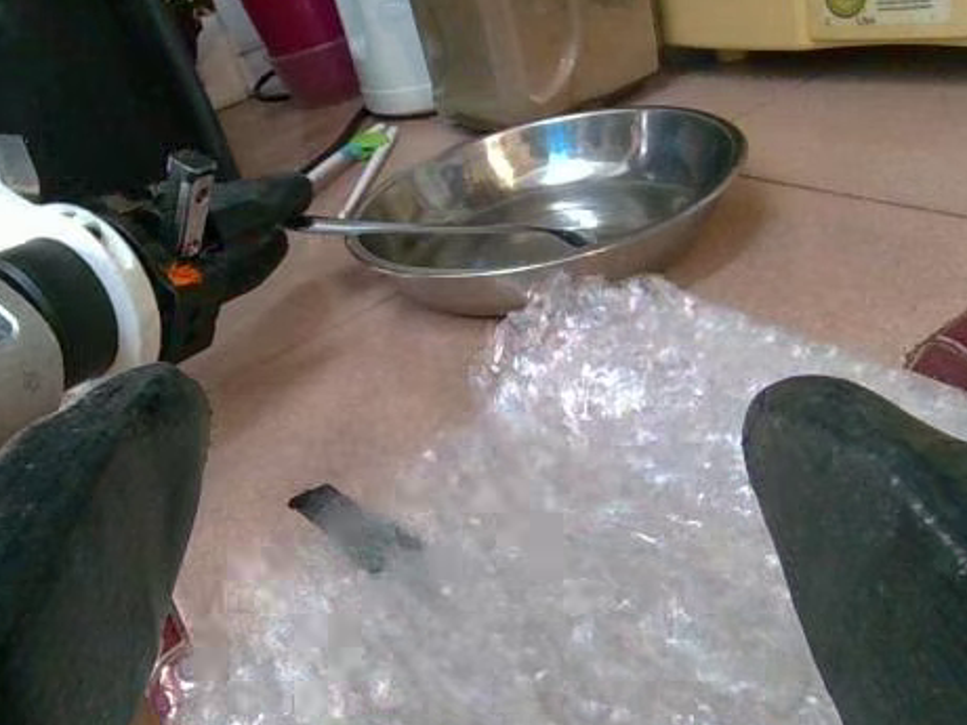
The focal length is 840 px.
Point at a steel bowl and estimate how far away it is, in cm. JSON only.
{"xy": [631, 179], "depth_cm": 36.3}
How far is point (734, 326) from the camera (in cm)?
15.0
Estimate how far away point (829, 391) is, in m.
0.09
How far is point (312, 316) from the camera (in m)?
0.36
